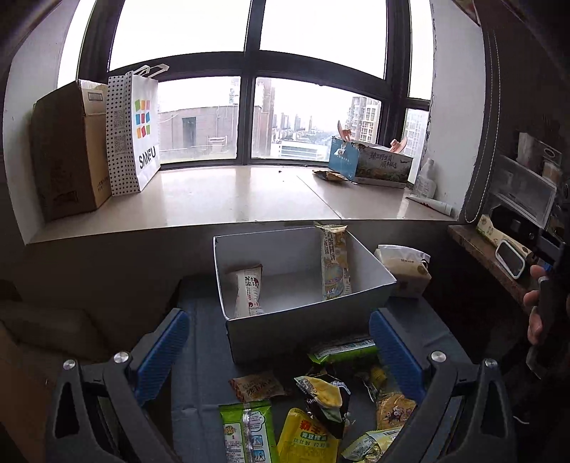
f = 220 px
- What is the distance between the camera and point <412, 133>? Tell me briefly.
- 83.0 cm or so.
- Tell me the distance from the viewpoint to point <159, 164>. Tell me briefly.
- 79.4 cm.
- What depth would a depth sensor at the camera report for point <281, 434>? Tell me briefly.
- Estimated at 20.6 cm.
